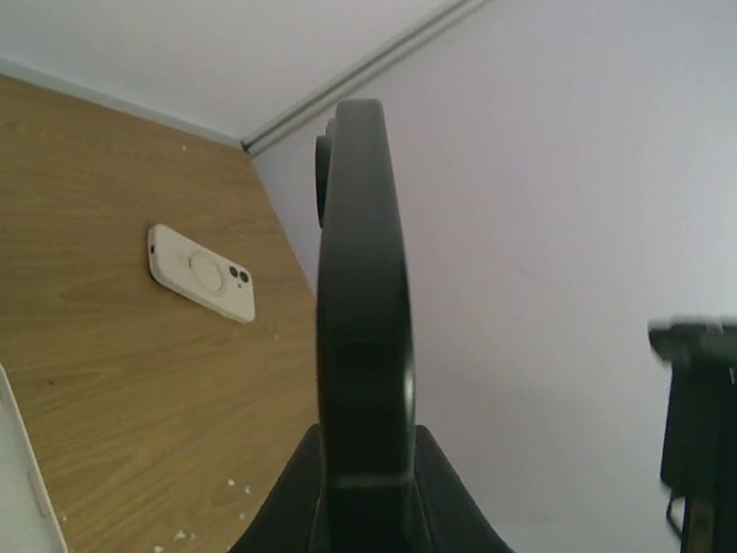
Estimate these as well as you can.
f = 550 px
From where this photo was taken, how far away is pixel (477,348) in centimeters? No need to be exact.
~85 cm

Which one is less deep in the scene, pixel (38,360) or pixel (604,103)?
pixel (38,360)

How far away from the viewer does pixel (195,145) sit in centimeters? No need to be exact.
~76 cm

